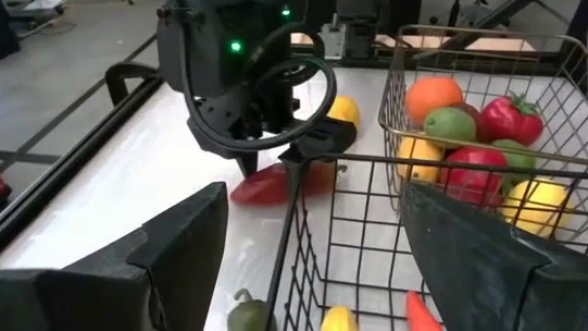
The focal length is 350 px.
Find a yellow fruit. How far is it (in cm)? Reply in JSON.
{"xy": [339, 313], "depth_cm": 26.5}
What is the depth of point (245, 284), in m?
0.33
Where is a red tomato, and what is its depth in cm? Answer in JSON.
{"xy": [511, 114], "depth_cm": 42.6}
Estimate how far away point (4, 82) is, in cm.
249.6
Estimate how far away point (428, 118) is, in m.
0.39
